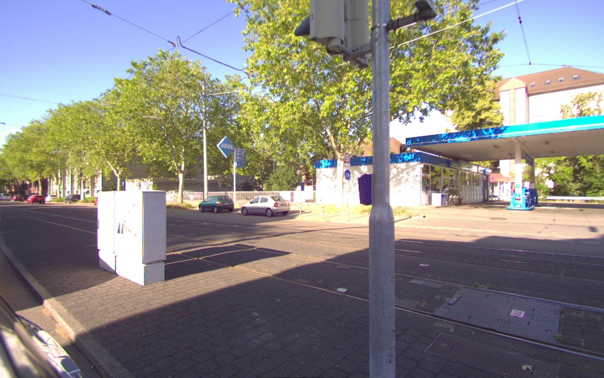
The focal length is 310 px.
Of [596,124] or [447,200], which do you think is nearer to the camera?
[596,124]

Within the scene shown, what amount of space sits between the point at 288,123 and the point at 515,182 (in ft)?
127

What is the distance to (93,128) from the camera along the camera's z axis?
41709mm

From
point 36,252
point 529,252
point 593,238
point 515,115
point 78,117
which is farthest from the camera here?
point 515,115

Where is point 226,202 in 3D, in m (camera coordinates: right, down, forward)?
(-5.89, 1.14, 25.93)

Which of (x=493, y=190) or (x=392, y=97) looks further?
(x=493, y=190)

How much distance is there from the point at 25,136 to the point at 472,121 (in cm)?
8450

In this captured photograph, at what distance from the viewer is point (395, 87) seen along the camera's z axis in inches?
76.0

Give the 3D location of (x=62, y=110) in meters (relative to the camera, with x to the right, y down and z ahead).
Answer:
(-39.18, -12.46, 52.27)

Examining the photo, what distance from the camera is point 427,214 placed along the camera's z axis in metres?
18.9

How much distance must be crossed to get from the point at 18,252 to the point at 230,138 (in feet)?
96.3

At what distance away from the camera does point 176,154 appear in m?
35.6

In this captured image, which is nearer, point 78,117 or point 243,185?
point 78,117

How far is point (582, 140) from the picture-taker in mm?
20991

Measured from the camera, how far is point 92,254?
7214 mm

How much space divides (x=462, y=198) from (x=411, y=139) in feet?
40.7

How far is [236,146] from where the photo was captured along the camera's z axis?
1437 inches

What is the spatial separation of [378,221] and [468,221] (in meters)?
4.27

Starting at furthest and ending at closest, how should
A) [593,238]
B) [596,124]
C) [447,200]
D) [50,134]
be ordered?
[50,134], [447,200], [596,124], [593,238]

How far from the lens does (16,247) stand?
8.58m

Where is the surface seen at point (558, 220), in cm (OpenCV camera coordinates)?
(1241, 151, 1489)

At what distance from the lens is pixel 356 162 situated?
2607 cm

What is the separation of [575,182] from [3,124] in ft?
198
